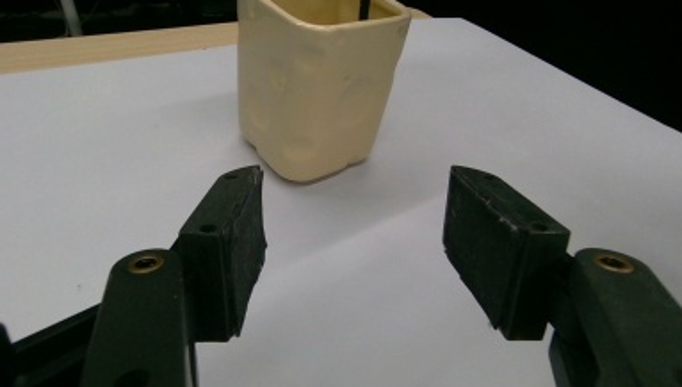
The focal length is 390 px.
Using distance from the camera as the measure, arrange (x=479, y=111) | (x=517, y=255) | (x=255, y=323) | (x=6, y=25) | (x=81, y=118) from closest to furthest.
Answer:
(x=517, y=255) < (x=255, y=323) < (x=81, y=118) < (x=479, y=111) < (x=6, y=25)

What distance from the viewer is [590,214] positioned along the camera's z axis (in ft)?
0.97

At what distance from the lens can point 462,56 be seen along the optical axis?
0.47m

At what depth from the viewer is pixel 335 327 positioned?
0.20m

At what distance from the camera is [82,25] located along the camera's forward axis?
5.306ft

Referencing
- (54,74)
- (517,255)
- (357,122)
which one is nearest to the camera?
(517,255)

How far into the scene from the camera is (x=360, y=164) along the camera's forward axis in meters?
0.29

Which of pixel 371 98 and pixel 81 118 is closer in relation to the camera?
pixel 371 98

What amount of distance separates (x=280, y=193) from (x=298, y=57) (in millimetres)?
93

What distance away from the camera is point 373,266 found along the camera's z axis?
22.8cm

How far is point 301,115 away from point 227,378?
14.0 centimetres

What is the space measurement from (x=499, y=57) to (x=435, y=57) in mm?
94

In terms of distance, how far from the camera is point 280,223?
240 mm

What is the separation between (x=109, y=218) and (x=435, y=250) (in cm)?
19.7

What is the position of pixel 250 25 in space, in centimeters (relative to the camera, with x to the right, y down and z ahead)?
(-5.1, -9.5, 21.8)

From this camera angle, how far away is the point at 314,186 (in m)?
0.27

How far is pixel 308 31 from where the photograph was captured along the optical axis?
188 millimetres

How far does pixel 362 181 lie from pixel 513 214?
7.88 inches

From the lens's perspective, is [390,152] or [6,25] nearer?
[390,152]

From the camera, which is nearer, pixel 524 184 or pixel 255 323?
pixel 255 323

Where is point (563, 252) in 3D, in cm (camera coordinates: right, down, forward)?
(4.4, 1.2, 7.8)

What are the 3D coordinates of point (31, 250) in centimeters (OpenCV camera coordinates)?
(-16.3, 3.0, 19.7)

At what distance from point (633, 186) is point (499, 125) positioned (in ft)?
0.39
